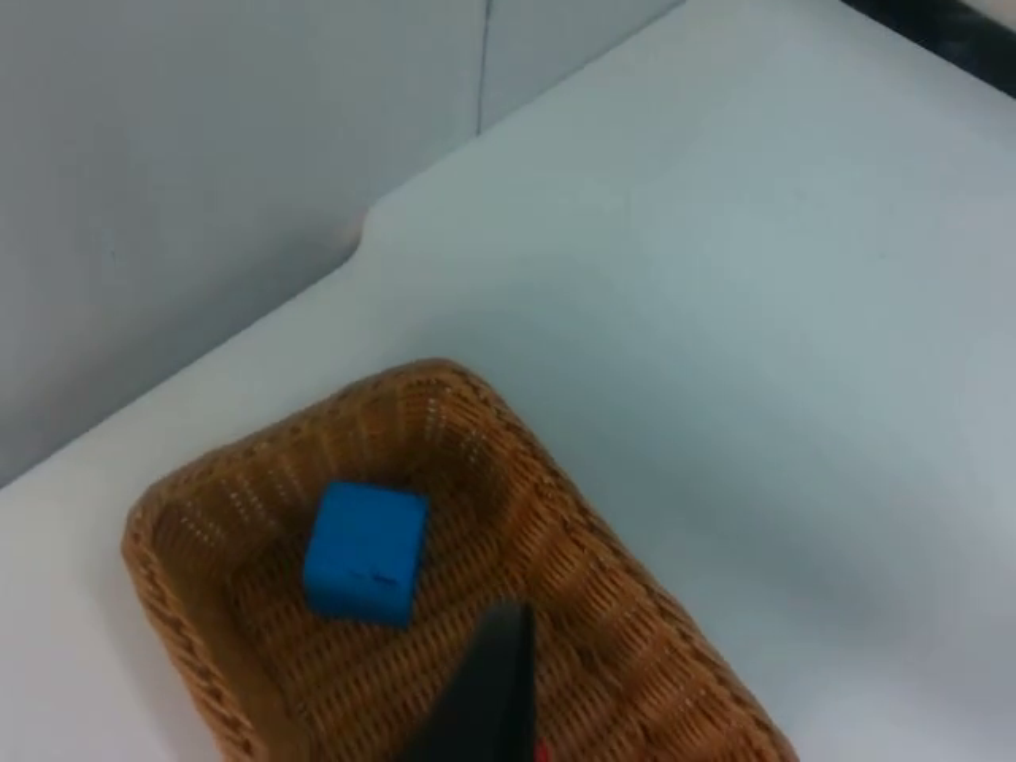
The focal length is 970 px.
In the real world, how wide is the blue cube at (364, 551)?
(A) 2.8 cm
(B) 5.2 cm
(B)
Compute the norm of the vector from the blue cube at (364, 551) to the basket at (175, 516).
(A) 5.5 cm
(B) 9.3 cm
(B)
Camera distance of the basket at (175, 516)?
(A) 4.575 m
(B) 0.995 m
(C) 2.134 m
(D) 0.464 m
(D)
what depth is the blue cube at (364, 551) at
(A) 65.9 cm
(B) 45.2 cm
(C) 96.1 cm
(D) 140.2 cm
(B)
